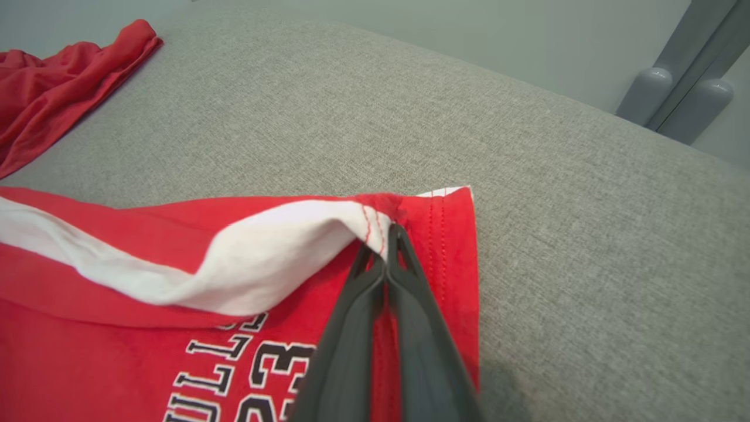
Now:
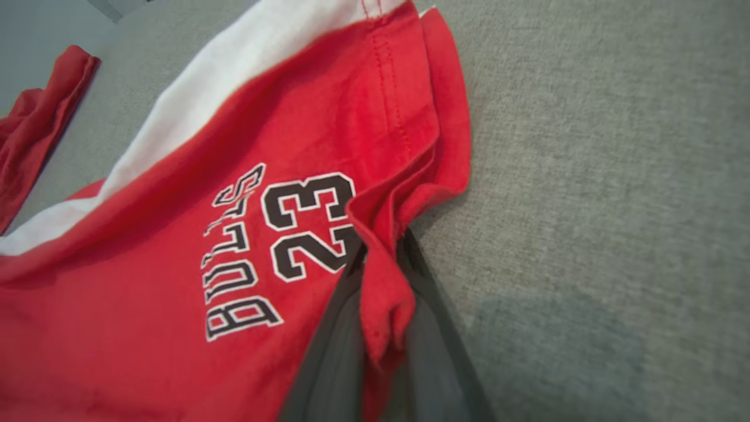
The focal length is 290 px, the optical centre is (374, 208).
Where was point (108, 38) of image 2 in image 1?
[178, 21]
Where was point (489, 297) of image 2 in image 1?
out of view
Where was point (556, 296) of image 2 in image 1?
out of view
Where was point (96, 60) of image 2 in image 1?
[159, 41]
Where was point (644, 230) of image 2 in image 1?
out of view
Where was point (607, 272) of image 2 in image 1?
out of view
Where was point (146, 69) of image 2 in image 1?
[202, 84]
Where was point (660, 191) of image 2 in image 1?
out of view
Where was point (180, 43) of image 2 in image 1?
[241, 74]
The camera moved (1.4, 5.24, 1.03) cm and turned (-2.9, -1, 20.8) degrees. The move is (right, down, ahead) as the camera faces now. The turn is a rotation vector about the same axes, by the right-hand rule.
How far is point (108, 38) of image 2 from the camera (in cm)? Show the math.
In image 1: (178, 21)
Lens distortion: too large to triangulate
Depth by eye: about 30.5 cm
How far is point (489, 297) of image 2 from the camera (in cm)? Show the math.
In image 1: out of view, so can't triangulate
Depth by eye: about 7.8 cm
